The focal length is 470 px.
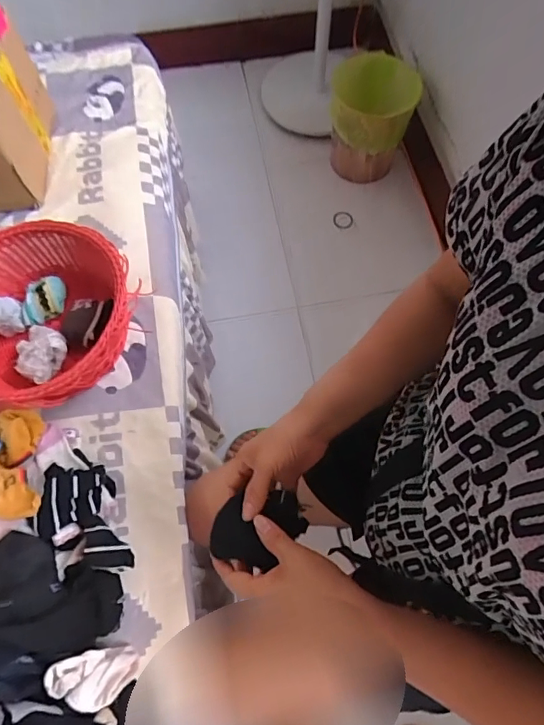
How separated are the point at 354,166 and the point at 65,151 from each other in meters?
0.787

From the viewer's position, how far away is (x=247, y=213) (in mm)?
1770

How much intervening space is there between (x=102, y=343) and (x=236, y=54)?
1.545m

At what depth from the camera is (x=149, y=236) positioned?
0.820 metres

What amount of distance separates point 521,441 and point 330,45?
5.359ft

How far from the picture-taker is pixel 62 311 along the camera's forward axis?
28.41 inches

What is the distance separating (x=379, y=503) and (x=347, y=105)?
1.105 metres

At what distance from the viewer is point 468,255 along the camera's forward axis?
1.258ft

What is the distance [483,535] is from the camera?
297 millimetres

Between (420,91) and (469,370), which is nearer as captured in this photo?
(469,370)

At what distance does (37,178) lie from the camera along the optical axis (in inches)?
31.78

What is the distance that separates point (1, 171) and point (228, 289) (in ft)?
3.926

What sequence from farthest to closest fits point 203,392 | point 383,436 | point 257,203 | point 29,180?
point 257,203 → point 203,392 → point 29,180 → point 383,436

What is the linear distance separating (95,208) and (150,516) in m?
0.514

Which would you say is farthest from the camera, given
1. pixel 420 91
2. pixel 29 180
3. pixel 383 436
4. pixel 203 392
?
pixel 420 91

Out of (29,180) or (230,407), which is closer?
(29,180)

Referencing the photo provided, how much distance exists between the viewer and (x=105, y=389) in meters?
0.691

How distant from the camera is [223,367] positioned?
1.316m

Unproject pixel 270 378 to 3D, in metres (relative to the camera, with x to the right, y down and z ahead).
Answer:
(-0.005, 0.046, 1.376)

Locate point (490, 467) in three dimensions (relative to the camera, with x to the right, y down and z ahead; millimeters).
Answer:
(138, 66, 298)

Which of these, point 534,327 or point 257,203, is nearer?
point 534,327

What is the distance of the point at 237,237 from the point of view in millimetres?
1817

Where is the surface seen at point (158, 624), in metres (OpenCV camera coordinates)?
(-0.139, 0.320, 0.578)
